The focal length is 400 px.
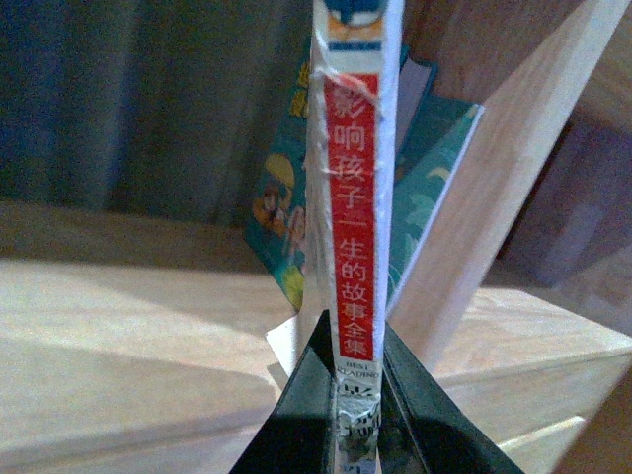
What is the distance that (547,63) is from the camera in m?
0.250

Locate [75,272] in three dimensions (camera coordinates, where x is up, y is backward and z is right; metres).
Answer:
(-0.024, -0.321, -0.197)

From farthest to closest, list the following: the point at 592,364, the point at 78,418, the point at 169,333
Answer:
the point at 592,364
the point at 169,333
the point at 78,418

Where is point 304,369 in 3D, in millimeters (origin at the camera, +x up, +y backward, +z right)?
(-25, -76, -2)

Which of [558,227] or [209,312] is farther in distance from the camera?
[558,227]

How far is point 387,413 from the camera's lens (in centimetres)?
7.3

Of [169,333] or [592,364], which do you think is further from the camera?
[592,364]

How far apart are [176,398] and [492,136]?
27.3cm

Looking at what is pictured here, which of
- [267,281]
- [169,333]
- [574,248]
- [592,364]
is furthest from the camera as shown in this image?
[574,248]

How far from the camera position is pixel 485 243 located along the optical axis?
0.927 ft

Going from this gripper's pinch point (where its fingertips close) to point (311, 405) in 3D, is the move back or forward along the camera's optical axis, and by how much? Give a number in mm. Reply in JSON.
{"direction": "back", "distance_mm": 35}

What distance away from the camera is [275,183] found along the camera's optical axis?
44.3 cm

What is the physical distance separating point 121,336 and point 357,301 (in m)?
0.253

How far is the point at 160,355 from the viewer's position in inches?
10.44

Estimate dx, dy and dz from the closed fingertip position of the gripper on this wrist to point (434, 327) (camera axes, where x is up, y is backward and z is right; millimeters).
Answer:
(-45, -206, 85)

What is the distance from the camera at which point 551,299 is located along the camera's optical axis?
0.722 m

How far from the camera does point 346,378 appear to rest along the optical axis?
73mm

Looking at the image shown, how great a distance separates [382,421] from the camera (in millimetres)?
75

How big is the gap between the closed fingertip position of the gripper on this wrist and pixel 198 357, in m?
0.205

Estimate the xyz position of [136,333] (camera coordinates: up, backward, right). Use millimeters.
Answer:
(-64, -278, -126)

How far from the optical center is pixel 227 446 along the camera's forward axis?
25.7 cm

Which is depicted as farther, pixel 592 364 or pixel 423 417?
pixel 592 364

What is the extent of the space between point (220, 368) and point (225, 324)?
0.170ft

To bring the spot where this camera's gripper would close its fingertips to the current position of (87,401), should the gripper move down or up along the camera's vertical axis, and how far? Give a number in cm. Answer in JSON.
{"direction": "down", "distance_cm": 6.7}

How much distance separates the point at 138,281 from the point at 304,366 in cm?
30.0

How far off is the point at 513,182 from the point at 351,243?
24.4 cm

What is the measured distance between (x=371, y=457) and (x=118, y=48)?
0.505m
